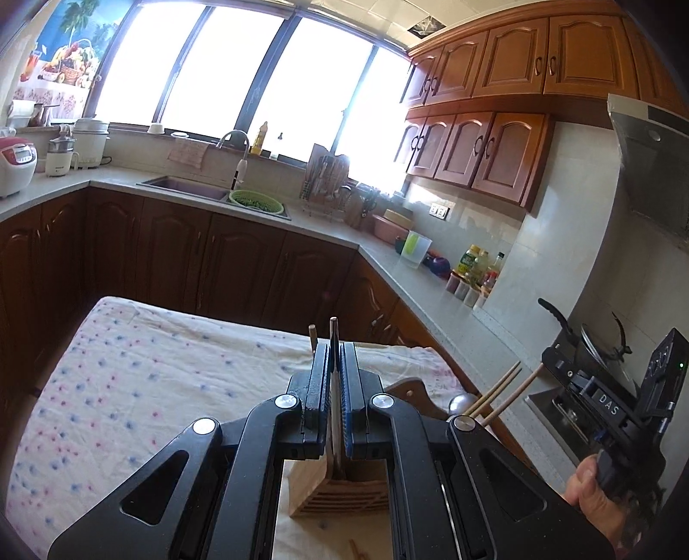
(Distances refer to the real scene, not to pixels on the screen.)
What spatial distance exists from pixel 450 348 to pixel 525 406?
0.854 ft

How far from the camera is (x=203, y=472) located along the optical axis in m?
0.047

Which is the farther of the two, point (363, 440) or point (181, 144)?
point (181, 144)

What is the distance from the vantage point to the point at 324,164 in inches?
56.04

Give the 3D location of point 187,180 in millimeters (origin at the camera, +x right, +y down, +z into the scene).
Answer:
(-885, -633, 1384)

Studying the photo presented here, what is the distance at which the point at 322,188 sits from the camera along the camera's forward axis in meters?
1.476

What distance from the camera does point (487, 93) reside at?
0.771 m

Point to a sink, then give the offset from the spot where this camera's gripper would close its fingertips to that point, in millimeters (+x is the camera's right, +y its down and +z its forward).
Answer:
(190, 185), offset (-829, -609, 1198)

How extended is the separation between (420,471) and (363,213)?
1663mm

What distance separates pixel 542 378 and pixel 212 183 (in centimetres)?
187.3

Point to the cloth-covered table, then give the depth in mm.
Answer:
(129, 379), 271 mm

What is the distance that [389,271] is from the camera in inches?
41.11

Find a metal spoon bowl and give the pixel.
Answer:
(459, 403)

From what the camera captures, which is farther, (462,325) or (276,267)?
(276,267)

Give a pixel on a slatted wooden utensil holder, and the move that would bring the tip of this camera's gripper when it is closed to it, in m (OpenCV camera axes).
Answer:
(327, 496), offset (-0.003, 0.150, 0.045)

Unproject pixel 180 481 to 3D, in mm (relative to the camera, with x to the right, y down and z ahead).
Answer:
(-35, 46, 41)

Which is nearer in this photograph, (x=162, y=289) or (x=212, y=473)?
(x=212, y=473)

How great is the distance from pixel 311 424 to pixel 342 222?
1.670 m

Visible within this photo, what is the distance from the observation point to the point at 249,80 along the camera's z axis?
1.381 meters

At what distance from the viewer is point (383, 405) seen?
73 mm

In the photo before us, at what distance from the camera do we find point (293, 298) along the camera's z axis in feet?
4.407

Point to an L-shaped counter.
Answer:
[431,292]

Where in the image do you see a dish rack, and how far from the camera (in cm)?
(323,180), 145.7 cm
